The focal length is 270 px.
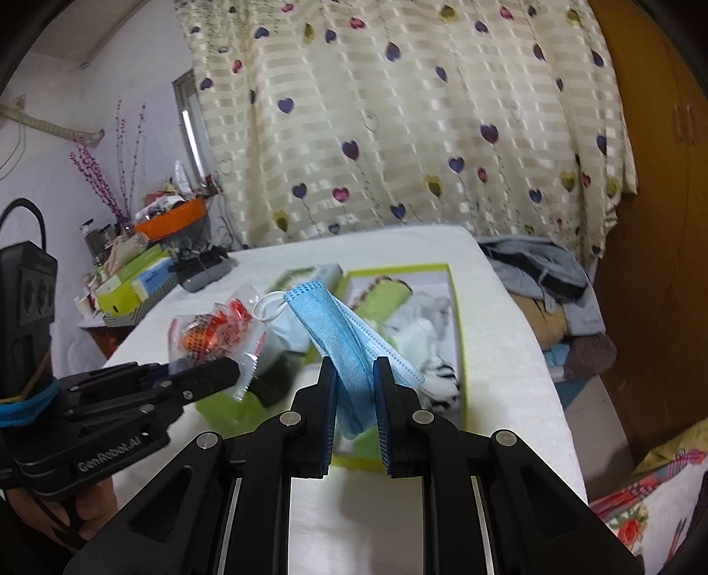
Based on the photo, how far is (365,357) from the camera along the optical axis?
0.431ft

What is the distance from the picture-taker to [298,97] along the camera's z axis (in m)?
0.625

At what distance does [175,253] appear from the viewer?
32.68 inches

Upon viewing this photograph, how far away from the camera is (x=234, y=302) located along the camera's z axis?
6.49 inches

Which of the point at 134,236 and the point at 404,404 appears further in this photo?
the point at 134,236

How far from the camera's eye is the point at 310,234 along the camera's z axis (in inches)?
32.29

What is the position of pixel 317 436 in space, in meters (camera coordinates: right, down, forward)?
(-0.010, 0.042, 0.073)

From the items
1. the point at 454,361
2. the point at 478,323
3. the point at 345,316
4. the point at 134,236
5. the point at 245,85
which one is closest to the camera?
the point at 345,316

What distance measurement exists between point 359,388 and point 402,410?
41 millimetres

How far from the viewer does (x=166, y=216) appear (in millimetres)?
748

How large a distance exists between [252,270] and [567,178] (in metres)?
0.969

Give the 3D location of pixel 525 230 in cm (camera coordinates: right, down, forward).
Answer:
(57.9, -22.2, 76.1)

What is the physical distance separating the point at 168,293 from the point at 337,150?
0.643 m

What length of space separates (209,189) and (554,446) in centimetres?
113.5

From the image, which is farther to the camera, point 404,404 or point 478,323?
point 478,323

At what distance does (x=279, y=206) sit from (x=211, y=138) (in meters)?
0.311

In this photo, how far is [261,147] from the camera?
692 millimetres

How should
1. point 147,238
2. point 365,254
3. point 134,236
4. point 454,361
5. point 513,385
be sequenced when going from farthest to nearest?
point 147,238, point 134,236, point 365,254, point 454,361, point 513,385

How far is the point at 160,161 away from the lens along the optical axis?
80.5 cm

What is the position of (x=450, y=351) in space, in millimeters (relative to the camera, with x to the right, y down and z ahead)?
(102, 57, 267)

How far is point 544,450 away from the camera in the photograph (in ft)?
0.498

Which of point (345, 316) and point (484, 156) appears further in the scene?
point (484, 156)

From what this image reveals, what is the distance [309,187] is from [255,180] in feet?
0.552
